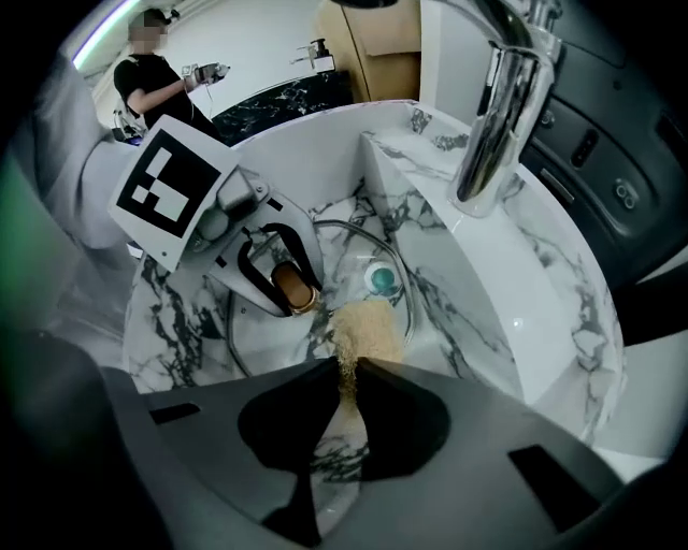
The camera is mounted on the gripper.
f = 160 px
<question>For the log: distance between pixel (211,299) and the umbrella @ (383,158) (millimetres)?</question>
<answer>no umbrella in this image</answer>
<question>Please give distance of the teal drain plug @ (378,283) from pixel (285,156). Report lengths in millimetres.</question>
<answer>260 millimetres</answer>
